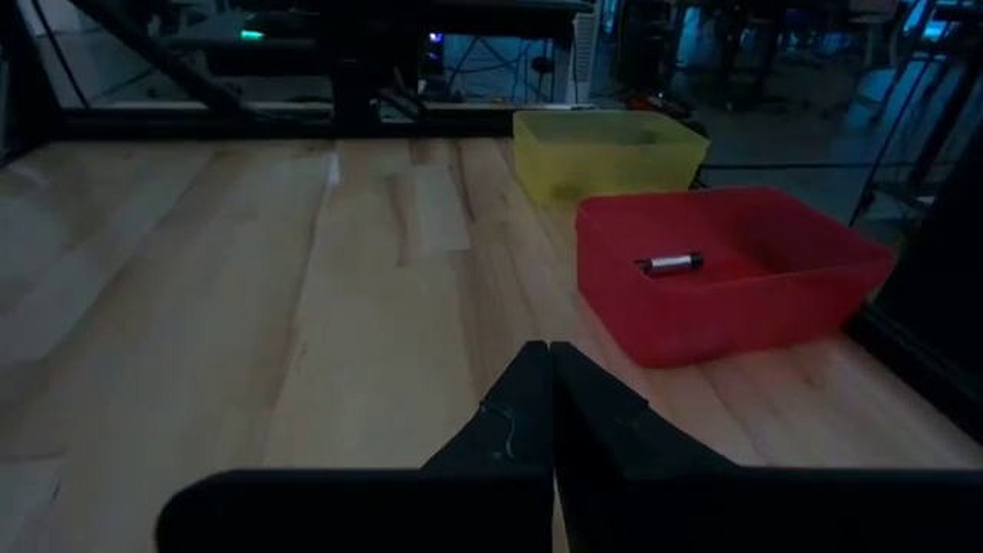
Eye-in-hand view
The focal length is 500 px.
Q1. Tell me if the red bin near (800,246) would slide into a 0.1 m opening without touching the sides. Answer yes or no.
A1. no

Q2. Tell me how far into the scene the red bin near (800,246) sits, measured from the camera. Report lengths in m.
A2. 0.384

Q3. please estimate depth for the silvery-dark battery near (691,260)
Report lengths in m.
A3. 0.405

